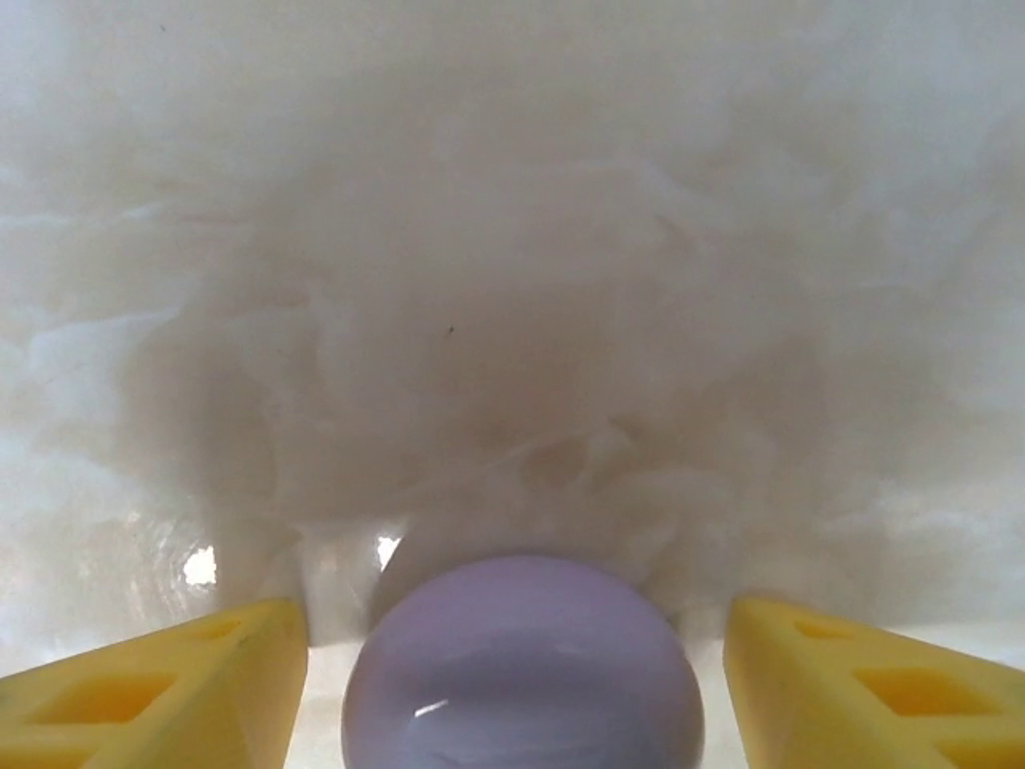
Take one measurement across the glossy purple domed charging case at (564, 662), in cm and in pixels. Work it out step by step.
Real span ~ 4.3 cm
Endpoints: (357, 662), (686, 662)
Span in pixels = 686 - 357 = 329 px
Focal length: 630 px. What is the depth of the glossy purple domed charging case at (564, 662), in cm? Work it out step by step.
Depth = focal length * real span / span in pixels = 630 * 4.3 / 329 = 8.2 cm
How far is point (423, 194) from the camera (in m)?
0.08
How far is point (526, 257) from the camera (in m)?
0.08
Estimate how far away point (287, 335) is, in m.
0.08
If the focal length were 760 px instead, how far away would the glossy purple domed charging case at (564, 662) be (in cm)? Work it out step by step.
Depth = focal length * real span / span in pixels = 760 * 4.3 / 329 = 9.9 cm
